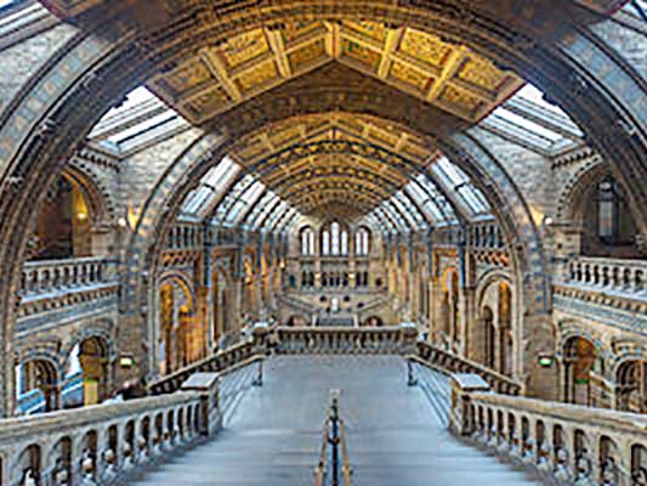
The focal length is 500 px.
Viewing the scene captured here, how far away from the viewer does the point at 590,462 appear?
16.1 feet

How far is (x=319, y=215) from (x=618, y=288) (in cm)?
3626

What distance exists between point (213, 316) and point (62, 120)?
17557 millimetres

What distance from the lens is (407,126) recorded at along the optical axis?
574 inches

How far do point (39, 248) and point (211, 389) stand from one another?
12.3 meters

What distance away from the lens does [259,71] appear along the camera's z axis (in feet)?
41.9

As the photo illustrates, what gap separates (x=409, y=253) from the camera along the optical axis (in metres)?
33.3

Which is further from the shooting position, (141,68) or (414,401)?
(414,401)

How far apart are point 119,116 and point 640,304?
13.4 meters

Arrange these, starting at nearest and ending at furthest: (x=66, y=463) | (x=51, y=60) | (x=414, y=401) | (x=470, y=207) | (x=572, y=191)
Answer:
(x=66, y=463), (x=51, y=60), (x=414, y=401), (x=572, y=191), (x=470, y=207)

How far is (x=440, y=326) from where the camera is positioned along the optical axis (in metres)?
27.3

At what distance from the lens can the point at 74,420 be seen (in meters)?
4.64

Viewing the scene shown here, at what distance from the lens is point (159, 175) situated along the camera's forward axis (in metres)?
14.9

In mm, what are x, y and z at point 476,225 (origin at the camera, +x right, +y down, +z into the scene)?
(6048, -697, 19615)

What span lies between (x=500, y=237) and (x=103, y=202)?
42.5 feet

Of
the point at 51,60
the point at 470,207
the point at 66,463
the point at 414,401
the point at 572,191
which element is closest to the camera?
the point at 66,463

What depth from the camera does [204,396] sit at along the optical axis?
8.50m

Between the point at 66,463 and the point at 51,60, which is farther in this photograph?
the point at 51,60

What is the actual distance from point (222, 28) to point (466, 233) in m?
14.3

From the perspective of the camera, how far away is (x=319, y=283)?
46.6 metres

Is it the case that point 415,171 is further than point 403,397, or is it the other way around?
point 415,171

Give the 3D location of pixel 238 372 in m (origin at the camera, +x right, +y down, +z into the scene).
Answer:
(-2.38, 3.63, 14.10)

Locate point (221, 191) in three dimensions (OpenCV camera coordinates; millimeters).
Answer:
(-4067, -2061, 20053)
